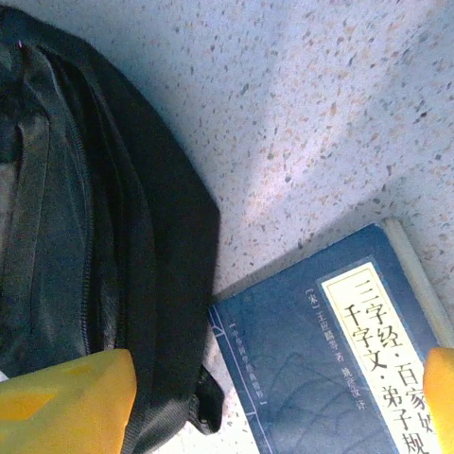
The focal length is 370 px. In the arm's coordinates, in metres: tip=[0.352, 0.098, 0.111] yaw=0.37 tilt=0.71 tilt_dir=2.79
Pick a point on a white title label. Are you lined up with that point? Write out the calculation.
White title label: pixel (377, 339)
Spot straight below the gripper: (378, 307)
Gap right in the picture ≈ -0.001 m
Gap up in the picture ≈ -0.014 m
Picture right, in the arm's axes = (cos(yaw), sin(yaw)) = (cos(0.37), sin(0.37)) = (0.932, 0.362)
Picture up, in the arm's axes = (-sin(yaw), cos(yaw)) = (-0.362, 0.932)
Move = gap right × picture right + gap up × picture up = -0.001 × (0.932, 0.362) + (-0.014) × (-0.362, 0.932) = (0.004, -0.013) m
New position = tip + move = (0.352, 0.098) + (0.004, -0.013) = (0.356, 0.085) m
Length of the move = √(0.004² + (-0.013)²) = 0.014 m
Lined up (within 0.02 m)? 0.014 < 0.02, so yes
